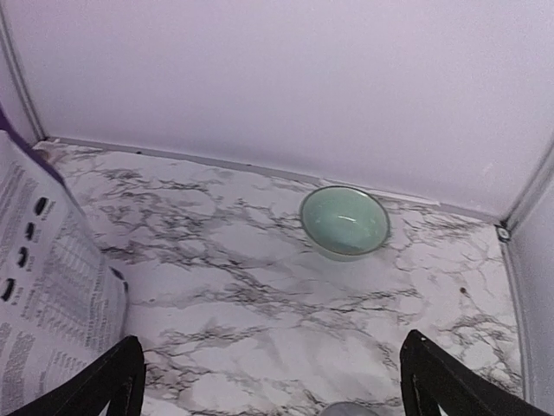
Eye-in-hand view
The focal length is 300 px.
After a 70 centimeters push forward along its pointing axis, is the end effector still shy of the pale round dish at x=344, y=223?
No
How much do the fingers need to go left or right to get in line with the pale round dish at x=344, y=223, in centimeters? Digits only. Use signs: + is right.
11
